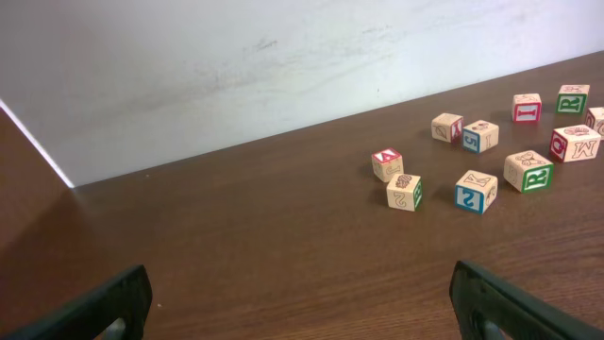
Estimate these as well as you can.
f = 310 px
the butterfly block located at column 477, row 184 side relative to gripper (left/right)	right
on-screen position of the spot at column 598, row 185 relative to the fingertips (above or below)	above
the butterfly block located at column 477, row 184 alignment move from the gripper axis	0.179 m right; 0.079 m down
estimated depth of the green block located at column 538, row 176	0.317 m
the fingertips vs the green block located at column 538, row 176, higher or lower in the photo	lower
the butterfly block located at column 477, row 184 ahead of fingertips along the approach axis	0.205 m
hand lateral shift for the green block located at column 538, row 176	0.247 m right
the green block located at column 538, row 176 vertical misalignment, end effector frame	0.072 m down
